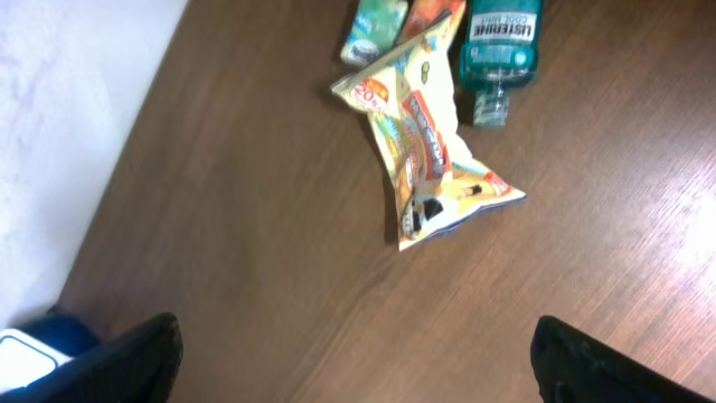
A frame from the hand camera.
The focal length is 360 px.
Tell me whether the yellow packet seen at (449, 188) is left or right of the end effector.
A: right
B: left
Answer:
A
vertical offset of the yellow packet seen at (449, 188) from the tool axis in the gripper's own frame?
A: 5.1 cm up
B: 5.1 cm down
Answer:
B
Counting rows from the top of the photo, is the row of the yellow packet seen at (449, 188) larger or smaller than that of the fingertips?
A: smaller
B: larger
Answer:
A
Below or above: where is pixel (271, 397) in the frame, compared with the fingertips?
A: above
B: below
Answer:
B
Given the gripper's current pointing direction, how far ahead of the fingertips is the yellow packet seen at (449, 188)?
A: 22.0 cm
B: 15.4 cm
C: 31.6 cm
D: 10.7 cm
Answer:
A
